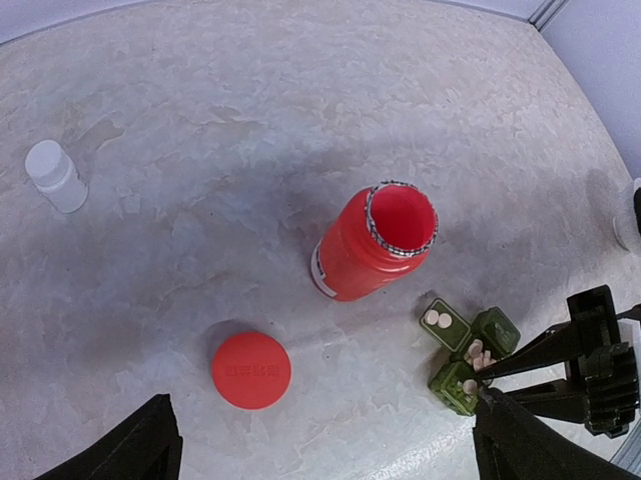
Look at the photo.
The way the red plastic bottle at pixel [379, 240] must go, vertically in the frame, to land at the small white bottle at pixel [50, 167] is up.
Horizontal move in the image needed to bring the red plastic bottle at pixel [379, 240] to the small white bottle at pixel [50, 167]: left.
